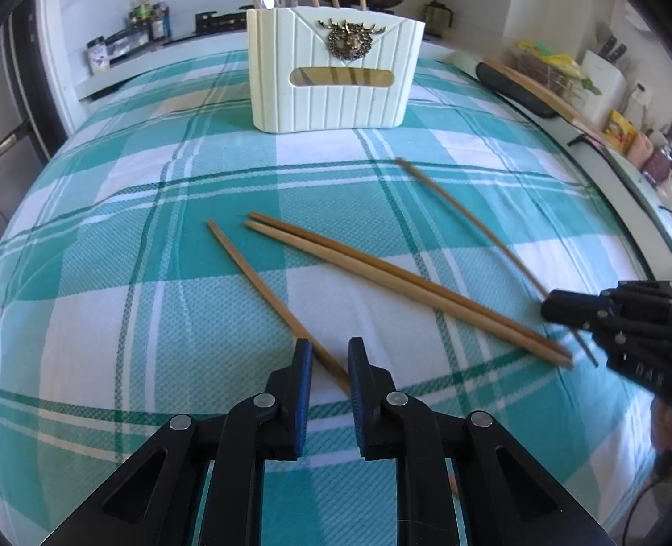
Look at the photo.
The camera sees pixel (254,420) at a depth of 67 millimetres.
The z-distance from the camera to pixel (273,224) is 168 millimetres.
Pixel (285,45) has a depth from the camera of 164 millimetres.
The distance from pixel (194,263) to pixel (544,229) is 289 millimetres.
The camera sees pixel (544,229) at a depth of 204 millimetres.
